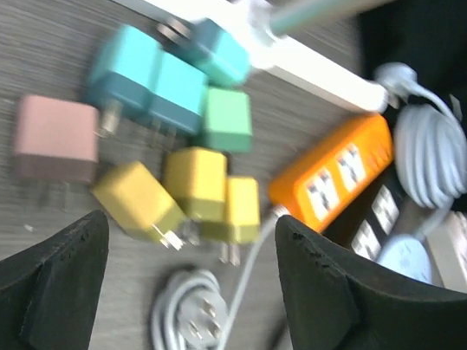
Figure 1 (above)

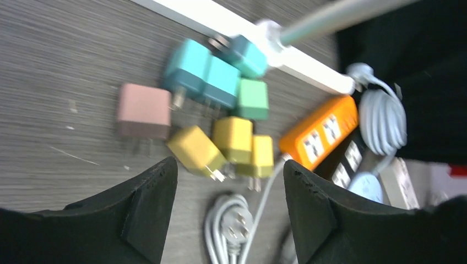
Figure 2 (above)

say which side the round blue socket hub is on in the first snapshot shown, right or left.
right

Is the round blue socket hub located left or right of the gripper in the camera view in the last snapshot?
right

